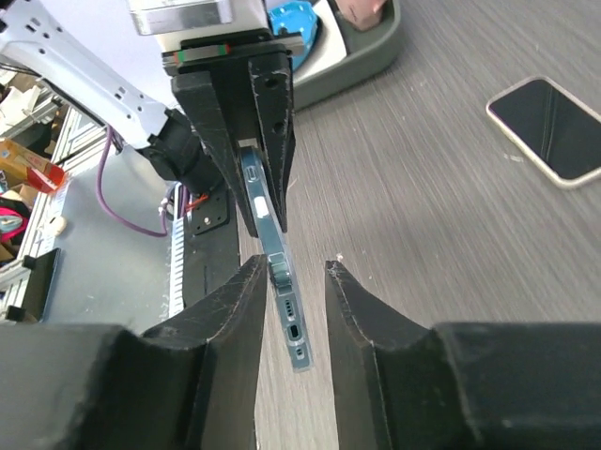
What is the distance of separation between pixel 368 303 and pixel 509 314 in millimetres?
316

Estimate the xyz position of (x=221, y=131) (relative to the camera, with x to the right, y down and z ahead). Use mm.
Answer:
(-49, -56, 221)

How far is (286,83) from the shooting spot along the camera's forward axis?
207 millimetres

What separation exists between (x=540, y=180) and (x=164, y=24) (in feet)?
1.302

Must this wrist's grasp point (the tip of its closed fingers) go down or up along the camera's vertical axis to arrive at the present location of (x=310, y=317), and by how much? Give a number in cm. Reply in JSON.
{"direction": "down", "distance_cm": 9.3}

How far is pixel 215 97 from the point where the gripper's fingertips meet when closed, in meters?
0.113

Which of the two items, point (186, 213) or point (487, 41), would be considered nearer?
point (487, 41)

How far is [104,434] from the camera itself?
35 millimetres

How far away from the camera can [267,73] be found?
0.653 feet

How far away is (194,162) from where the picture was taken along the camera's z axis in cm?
56.6

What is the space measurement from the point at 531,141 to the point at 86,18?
0.767 m

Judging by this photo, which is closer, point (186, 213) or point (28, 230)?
point (186, 213)

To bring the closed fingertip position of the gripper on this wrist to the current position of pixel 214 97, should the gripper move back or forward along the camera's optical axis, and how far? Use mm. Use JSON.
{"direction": "forward", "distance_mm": 54}

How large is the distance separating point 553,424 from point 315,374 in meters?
0.403

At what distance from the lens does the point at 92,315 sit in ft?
2.021

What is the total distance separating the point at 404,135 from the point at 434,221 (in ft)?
0.471

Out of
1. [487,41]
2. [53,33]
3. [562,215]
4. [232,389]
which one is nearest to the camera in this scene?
[232,389]

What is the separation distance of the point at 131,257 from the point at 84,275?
4.70 inches

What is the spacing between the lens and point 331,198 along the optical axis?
0.509 metres

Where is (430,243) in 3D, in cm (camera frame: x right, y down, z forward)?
(14.5, 2.1, 41.5)

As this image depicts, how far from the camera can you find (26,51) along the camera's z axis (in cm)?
39.2

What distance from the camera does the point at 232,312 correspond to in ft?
0.289

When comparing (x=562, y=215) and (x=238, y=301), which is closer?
(x=238, y=301)

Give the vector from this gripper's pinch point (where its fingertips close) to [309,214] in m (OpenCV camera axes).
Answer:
(0.013, -0.032, 0.364)

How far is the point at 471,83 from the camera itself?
1.620 ft

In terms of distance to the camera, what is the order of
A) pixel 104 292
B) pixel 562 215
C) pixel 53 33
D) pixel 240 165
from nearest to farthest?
pixel 240 165 → pixel 562 215 → pixel 53 33 → pixel 104 292

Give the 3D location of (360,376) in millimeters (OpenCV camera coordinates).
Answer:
(10, 27, 65)
